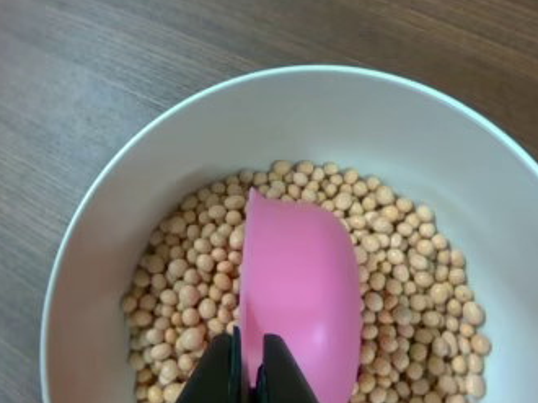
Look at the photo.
gripper lateral delta to the bowl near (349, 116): Right by 0.036 m
camera depth of the bowl: 0.194 m
